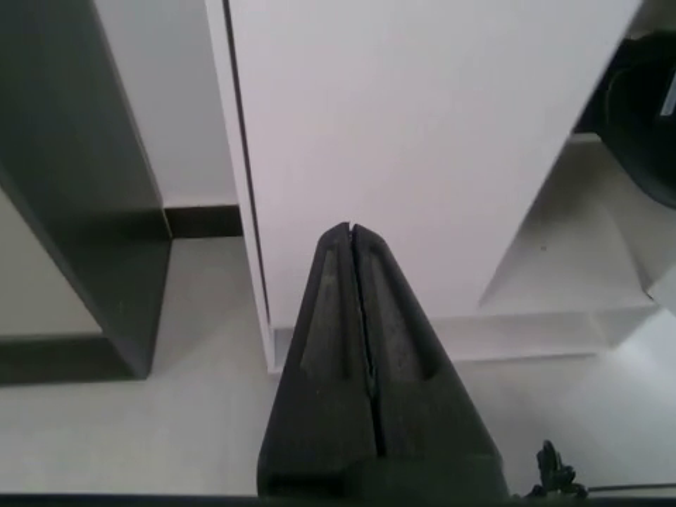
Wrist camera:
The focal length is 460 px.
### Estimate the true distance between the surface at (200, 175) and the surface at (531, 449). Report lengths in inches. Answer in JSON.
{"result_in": 23.5}

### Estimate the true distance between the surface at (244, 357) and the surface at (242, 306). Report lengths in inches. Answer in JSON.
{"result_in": 3.4}

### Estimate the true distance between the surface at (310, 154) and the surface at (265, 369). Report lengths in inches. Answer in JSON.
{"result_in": 15.3}

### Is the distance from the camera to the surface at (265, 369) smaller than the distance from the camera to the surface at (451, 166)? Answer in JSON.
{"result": false}

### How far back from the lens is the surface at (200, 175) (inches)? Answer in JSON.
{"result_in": 27.3}

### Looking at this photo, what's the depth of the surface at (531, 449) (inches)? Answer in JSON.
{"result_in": 23.5}

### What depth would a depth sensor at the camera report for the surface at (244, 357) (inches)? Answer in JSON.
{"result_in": 25.7}

